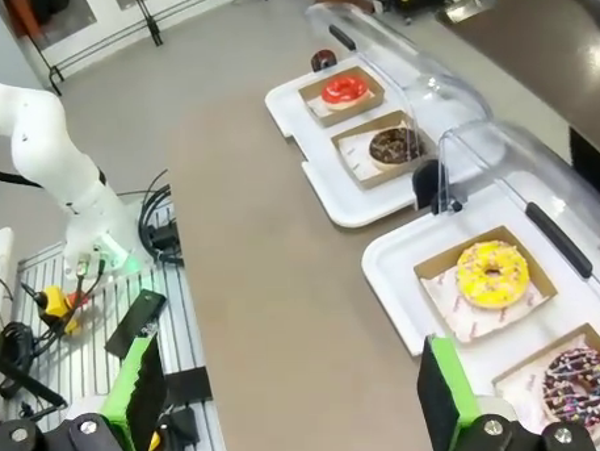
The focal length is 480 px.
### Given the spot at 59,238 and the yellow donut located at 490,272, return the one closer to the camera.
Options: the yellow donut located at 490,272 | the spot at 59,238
the yellow donut located at 490,272

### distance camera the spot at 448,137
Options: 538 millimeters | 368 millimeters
538 millimeters

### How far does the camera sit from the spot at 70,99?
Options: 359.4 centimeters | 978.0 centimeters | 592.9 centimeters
359.4 centimeters

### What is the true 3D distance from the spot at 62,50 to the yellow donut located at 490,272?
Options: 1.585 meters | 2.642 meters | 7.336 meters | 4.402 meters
4.402 meters

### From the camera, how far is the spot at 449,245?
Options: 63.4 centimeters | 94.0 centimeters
63.4 centimeters

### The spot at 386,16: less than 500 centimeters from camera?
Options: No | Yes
Yes

